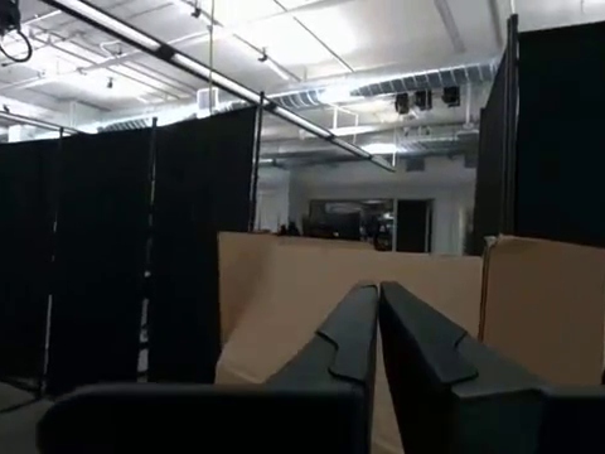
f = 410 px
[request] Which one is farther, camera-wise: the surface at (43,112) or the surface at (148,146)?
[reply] Checking the surface at (43,112) against the surface at (148,146), the farther from the camera turns out to be the surface at (43,112).
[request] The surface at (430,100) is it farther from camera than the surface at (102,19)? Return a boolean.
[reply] True
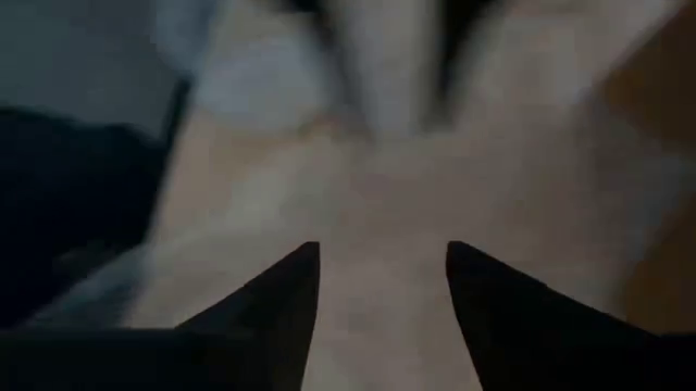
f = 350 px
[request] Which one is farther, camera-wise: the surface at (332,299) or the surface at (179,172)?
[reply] Checking the surface at (332,299) against the surface at (179,172), the farther from the camera turns out to be the surface at (179,172).
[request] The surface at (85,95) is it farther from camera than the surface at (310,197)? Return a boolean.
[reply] True
